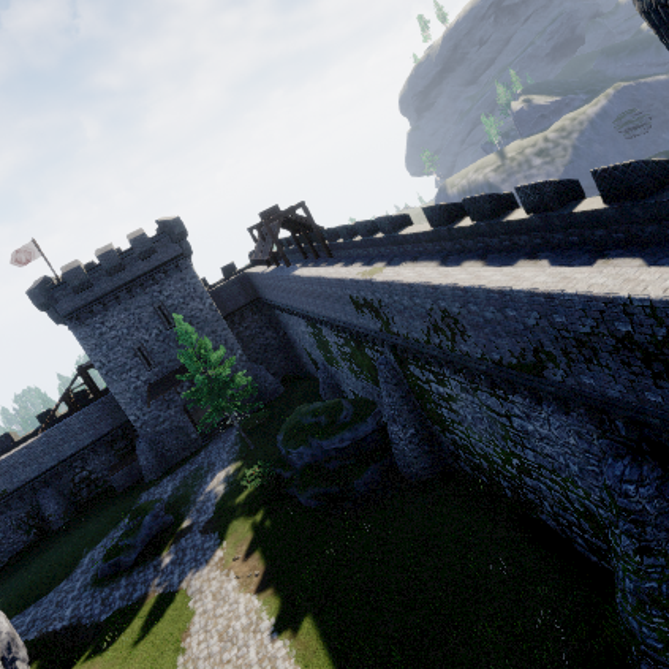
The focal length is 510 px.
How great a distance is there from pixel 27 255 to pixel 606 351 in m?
45.5

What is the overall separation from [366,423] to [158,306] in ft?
71.3

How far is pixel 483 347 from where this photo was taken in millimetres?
13701

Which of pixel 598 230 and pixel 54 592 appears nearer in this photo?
pixel 598 230

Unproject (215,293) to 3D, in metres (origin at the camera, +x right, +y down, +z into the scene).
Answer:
(-10.24, -3.83, 44.31)

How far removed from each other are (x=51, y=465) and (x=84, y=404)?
227 inches

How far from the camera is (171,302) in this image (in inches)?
1611

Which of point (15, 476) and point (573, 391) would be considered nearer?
point (573, 391)

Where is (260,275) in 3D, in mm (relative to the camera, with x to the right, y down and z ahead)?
(-5618, -4664, 38566)

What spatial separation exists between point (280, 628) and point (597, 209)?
18.8 m

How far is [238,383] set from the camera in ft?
116

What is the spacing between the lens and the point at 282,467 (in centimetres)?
2985

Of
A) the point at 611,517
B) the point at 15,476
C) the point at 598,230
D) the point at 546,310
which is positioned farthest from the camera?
the point at 15,476

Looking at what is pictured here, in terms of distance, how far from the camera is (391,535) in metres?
22.3

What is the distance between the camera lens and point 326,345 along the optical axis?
111 ft

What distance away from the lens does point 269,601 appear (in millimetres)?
22775

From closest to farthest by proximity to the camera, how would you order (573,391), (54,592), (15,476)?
(573,391)
(54,592)
(15,476)

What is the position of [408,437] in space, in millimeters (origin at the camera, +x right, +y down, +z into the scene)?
(3456, 4546, 23960)

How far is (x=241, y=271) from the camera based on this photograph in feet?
160

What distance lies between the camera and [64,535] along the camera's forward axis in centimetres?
4081

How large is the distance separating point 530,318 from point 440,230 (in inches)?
386

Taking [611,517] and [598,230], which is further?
[598,230]

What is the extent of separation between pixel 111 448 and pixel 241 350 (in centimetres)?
1336
